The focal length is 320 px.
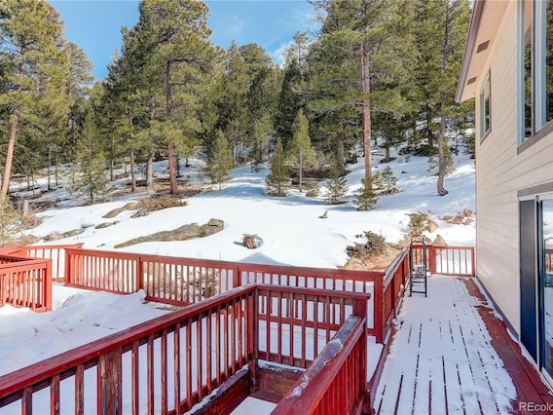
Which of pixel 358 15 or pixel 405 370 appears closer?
pixel 405 370

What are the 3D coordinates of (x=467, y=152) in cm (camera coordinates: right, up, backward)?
(1348, 389, -2259)

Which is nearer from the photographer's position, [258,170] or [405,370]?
[405,370]

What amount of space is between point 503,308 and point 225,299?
4.53 m

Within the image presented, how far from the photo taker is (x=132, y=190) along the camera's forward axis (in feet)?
72.9

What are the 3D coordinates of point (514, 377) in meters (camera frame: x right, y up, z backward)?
(2.37, -1.69, -3.20)

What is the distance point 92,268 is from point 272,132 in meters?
25.7

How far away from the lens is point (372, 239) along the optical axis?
11.3 meters

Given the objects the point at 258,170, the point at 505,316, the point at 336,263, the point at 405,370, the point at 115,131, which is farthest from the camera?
the point at 258,170

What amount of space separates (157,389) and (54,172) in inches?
1359

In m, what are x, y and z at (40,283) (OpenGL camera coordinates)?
(-3.98, -1.29, -5.26)

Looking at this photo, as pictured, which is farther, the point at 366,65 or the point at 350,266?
the point at 366,65

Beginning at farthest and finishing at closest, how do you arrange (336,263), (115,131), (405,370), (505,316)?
(115,131) > (336,263) > (505,316) > (405,370)

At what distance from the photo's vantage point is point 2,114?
1581 cm

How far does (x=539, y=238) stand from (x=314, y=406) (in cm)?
315

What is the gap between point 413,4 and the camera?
68.7 ft

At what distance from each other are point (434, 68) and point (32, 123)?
20664mm

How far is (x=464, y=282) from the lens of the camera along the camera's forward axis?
7627mm

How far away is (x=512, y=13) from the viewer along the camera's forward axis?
4.56m

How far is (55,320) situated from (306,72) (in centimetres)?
2335

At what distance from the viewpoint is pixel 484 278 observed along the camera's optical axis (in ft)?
22.6

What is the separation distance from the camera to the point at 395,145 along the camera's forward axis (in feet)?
80.8

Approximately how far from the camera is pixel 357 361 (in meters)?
2.60
